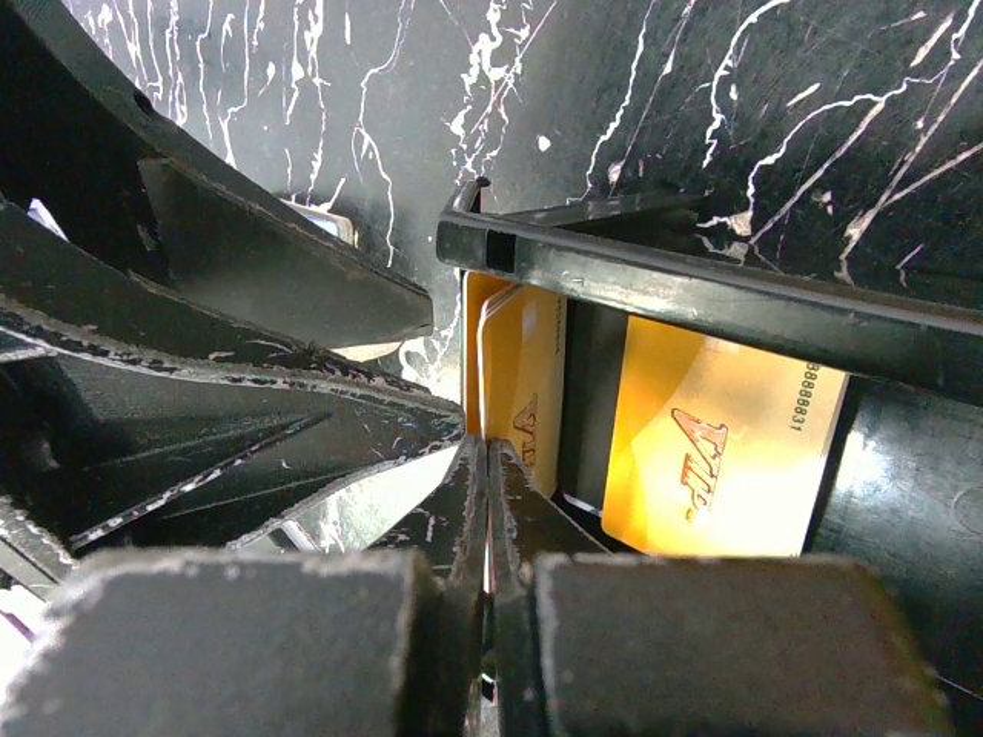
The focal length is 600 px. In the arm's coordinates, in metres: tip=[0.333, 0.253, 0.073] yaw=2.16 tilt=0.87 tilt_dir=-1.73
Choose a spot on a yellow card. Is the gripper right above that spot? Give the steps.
Yellow card: pixel (725, 423)
Going straight down, the gripper lands at: (553, 421)
Gap right in the image: about 0.042 m
Gap up in the image: about 0.005 m
Image right, in the arm's axes = (cos(yaw), sin(yaw)) = (cos(2.16), sin(2.16)) = (-0.556, 0.831)
Image up, in the arm's axes = (-sin(yaw), cos(yaw)) = (-0.831, -0.556)
Move = gap right * image right + gap up * image up = 0.042 * (-0.556, 0.831) + 0.005 * (-0.831, -0.556) = (-0.028, 0.032) m
New position = tip + move = (0.333, 0.253) + (-0.028, 0.032) = (0.305, 0.285) m
Distance to move = sqrt((-0.028)^2 + 0.032^2) = 0.043 m
Lined up (within 0.02 m)? 0.043 >= 0.02, so no
